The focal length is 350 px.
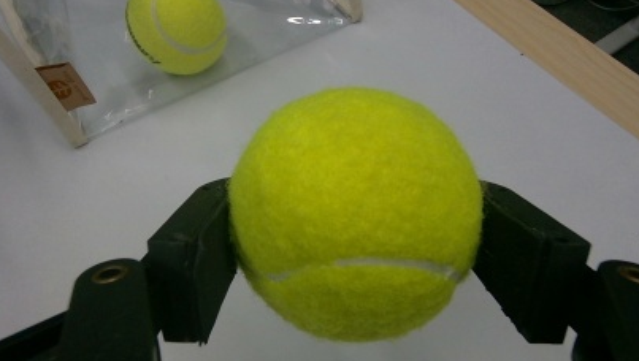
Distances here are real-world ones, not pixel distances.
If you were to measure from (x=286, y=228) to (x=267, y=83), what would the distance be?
0.737 feet

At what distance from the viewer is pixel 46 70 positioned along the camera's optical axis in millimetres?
197

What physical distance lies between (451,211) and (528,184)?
0.700ft

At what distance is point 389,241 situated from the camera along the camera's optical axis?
0.06 metres

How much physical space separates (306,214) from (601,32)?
165.9cm

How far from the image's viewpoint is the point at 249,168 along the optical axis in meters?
0.08

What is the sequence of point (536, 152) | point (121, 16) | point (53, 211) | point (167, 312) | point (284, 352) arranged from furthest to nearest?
point (121, 16), point (536, 152), point (53, 211), point (284, 352), point (167, 312)

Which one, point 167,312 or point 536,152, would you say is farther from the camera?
point 536,152

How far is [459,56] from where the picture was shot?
293 millimetres

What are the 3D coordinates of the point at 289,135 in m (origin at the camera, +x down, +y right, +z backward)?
(-0.009, -0.006, -0.072)

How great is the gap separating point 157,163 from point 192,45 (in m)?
0.08

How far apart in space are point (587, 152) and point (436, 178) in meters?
0.26

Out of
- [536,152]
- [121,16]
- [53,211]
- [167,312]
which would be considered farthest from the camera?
[121,16]

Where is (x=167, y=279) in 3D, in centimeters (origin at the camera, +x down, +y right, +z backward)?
(1.9, -2.9, -6.6)

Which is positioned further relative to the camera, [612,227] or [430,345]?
[612,227]

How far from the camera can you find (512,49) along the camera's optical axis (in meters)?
0.30

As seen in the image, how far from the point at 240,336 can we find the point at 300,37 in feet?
0.77

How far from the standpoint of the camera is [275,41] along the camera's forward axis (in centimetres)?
29.0

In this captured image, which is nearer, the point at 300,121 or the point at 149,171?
the point at 300,121

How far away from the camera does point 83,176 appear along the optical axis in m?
0.23

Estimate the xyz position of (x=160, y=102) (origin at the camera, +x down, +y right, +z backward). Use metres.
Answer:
(-0.059, -0.119, -0.258)

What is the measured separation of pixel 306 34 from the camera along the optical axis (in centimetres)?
29.6

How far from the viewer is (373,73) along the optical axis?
28.0 cm
